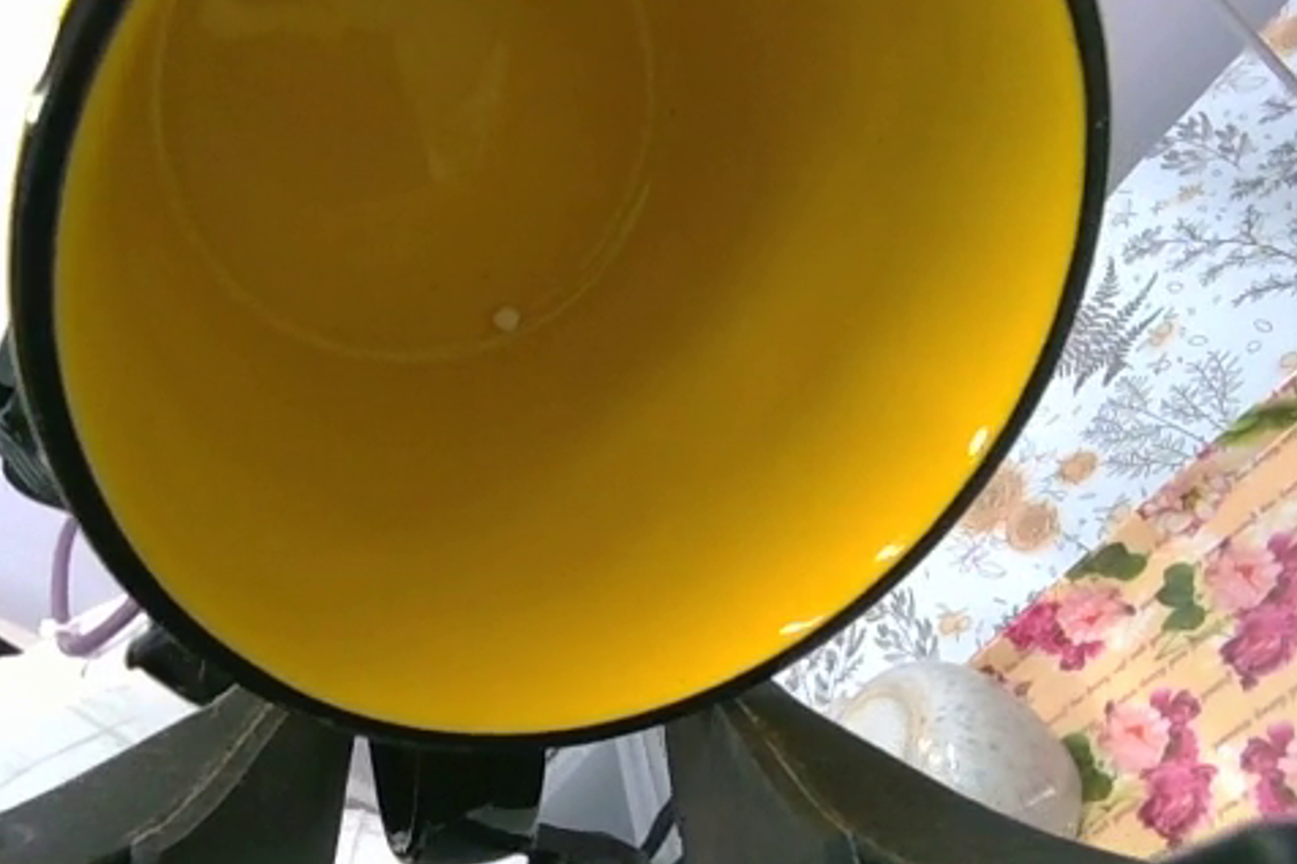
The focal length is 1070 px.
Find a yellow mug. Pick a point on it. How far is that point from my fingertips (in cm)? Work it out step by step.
Where the fingertips would meet: pixel (508, 635), depth ≈ 14.9 cm
Yellow mug: pixel (551, 246), depth ≈ 14.3 cm
Ahead = object depth - fingertip depth = 14.3 - 14.9 = -0.6 cm
Right of the fingertips ≈ 0.6 cm
Down from the fingertips ≈ -5.3 cm
Total distance = √(ahead² + right² + down²) = √((-0.6)² + 0.6² + (-5.3)²) = 5.4 cm
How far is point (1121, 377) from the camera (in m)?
0.565
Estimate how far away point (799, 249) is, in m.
0.119
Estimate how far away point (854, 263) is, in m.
0.113
